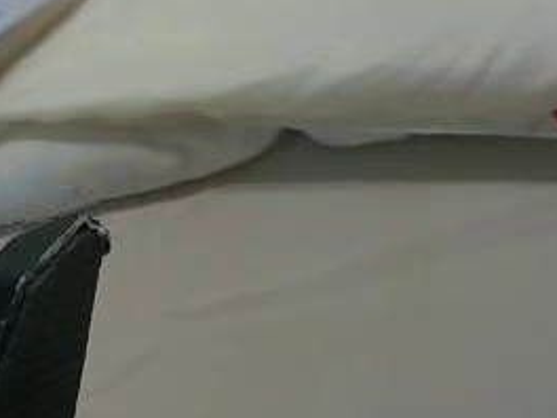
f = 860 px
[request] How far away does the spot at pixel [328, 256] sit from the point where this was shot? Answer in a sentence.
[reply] From the viewpoint of this photo, the spot at pixel [328, 256] is 25.4 cm away.
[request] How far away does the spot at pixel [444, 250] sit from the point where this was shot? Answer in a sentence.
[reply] From the viewpoint of this photo, the spot at pixel [444, 250] is 25.1 cm away.
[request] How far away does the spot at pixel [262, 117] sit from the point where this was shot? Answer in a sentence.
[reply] From the viewpoint of this photo, the spot at pixel [262, 117] is 23.5 cm away.
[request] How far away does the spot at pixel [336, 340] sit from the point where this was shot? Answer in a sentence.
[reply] From the viewpoint of this photo, the spot at pixel [336, 340] is 24.6 cm away.
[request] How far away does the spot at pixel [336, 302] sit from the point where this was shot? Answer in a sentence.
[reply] From the viewpoint of this photo, the spot at pixel [336, 302] is 25.0 cm away.
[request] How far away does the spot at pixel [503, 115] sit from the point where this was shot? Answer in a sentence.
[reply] From the viewpoint of this photo, the spot at pixel [503, 115] is 22.5 cm away.
